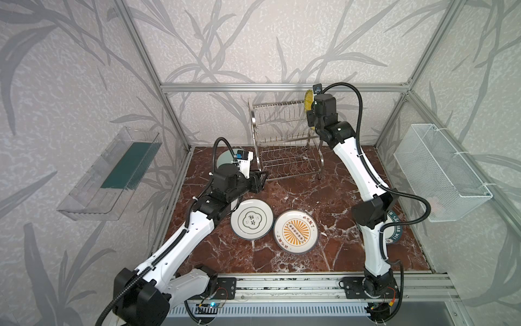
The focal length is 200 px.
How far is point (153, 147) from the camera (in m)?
0.738
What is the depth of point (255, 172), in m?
0.674
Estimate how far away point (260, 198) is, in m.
1.000
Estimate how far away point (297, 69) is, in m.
0.926
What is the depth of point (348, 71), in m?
0.935
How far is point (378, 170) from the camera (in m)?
1.133
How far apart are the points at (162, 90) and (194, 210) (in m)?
0.718
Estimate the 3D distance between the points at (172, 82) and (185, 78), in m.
0.073
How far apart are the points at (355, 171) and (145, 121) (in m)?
0.895
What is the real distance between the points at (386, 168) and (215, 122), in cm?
103.8
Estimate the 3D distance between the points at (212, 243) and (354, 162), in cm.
67.9
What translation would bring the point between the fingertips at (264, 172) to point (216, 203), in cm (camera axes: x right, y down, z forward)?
-12.2, 7.8, -20.0
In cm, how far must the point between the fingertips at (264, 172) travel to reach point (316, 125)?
25.6
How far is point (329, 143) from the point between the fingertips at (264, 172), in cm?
26.9
